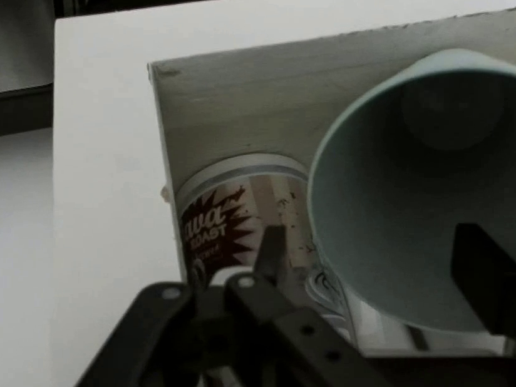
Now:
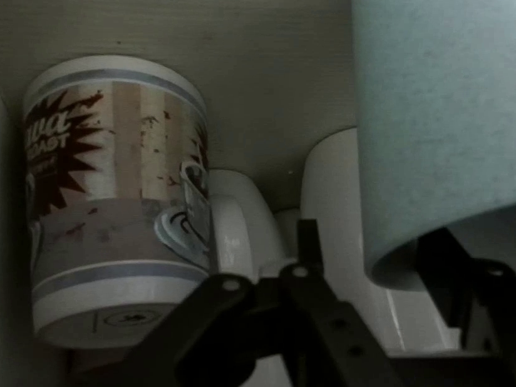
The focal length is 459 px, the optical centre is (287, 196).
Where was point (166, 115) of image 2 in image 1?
[292, 195]
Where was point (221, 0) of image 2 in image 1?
[327, 101]
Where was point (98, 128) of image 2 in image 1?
[247, 216]
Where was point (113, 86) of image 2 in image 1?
[250, 180]
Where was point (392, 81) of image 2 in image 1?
moved
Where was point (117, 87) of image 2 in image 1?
[253, 180]
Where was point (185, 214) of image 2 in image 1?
[323, 274]
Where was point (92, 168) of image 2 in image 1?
[250, 249]
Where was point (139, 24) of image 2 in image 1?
[265, 130]
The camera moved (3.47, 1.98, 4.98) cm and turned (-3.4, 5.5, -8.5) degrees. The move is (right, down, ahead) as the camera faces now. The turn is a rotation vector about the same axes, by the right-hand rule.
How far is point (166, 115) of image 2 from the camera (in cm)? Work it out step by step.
Match in image 1: (292, 195)
Lens distortion: small
With the camera's turn undone = (292, 195) rotated by (3.4, -5.5, 8.5) degrees = (250, 165)
Parallax in x = 250 − 166 = 84 px
Pixels from centre = 250 − 287 = -37 px
Depth = (focal length × move right − pixels from centre × move ahead) / parallax = (459 × 3.47 − (-37) × 4.98) / 84 = (1592.73 − (-184.26)) / 84 = 1776.99 / 84 = 21.2 cm
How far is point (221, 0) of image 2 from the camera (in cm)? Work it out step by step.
Match in image 1: (327, 101)
Lens distortion: small
With the camera's turn undone = (327, 101) rotated by (3.4, -5.5, 8.5) degrees = (299, 77)
Parallax in x = 299 − 221 = 78 px
Pixels from centre = 299 − 287 = 12 px
Depth = (focal length × move right − pixels from centre × move ahead) / parallax = (459 × 3.47 − 12 × 4.98) / 78 = (1592.73 − 59.76) / 78 = 1532.97 / 78 = 19.7 cm
